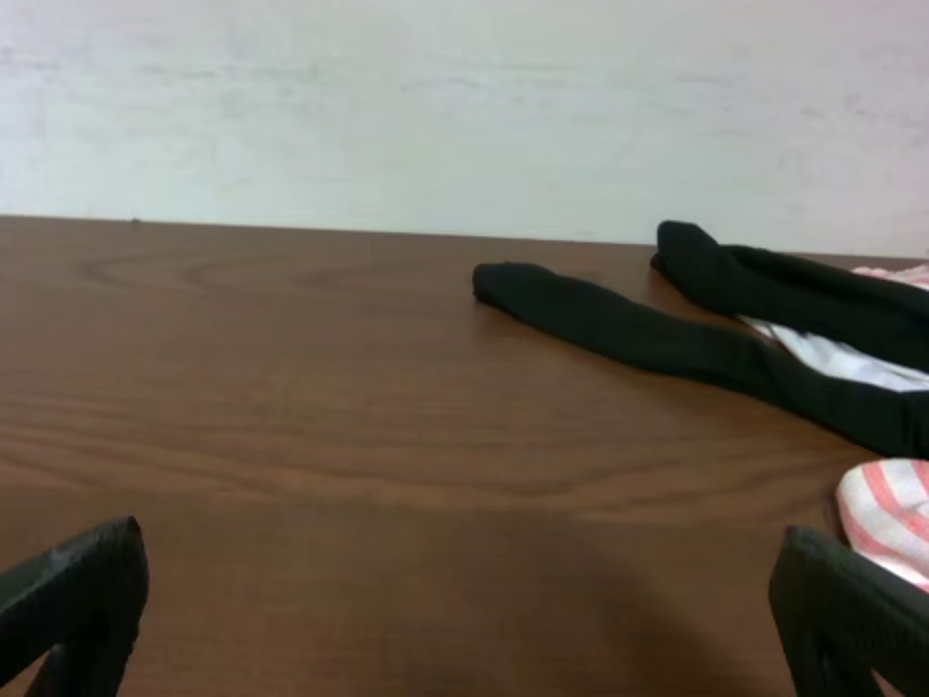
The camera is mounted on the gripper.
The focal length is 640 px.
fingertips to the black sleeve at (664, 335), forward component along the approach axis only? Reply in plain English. Roughly 33.0 cm.
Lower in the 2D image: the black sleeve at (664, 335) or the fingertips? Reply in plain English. In the 2D image, the fingertips appear lower than the black sleeve at (664, 335).
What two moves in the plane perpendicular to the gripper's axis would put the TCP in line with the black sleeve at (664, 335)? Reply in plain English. Go 13.9 cm right and 10.8 cm down.
